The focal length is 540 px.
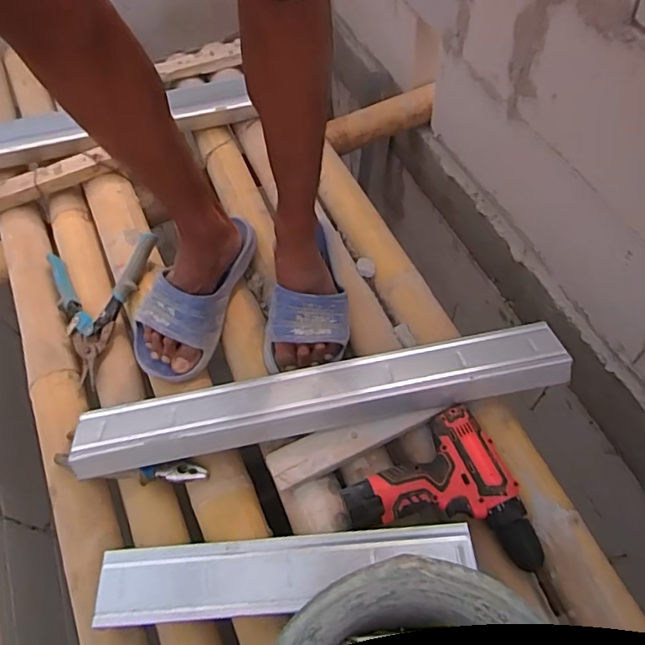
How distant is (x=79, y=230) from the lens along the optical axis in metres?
0.872

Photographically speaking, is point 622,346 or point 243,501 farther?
point 622,346

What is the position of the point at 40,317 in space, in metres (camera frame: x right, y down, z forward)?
(-0.418, -0.007, 0.796)

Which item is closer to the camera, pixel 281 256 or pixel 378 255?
pixel 281 256

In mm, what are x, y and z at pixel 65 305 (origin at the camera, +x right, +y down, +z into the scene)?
(-377, -25, 789)

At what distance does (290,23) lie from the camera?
1.583ft

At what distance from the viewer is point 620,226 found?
0.712 m

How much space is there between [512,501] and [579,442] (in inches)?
17.72

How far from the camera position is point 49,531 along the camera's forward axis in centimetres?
122.4

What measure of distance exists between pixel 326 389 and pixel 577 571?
1.103 feet

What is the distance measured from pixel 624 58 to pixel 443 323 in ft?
1.200

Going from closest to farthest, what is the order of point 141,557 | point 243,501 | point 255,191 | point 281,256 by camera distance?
1. point 141,557
2. point 243,501
3. point 281,256
4. point 255,191

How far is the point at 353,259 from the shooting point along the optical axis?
2.682 ft

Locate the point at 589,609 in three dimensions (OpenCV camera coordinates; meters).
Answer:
(0.280, 0.301, 0.563)

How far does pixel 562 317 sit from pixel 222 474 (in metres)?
0.591

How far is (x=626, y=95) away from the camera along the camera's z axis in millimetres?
599

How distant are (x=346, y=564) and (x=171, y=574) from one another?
192mm

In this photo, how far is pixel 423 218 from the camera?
1.225m

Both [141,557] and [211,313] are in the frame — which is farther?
[211,313]

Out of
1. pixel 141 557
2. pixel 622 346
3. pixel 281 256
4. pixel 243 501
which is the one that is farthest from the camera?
pixel 622 346

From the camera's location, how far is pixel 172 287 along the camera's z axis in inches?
28.44

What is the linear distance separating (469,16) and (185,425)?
28.61 inches

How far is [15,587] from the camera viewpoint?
103.8 cm
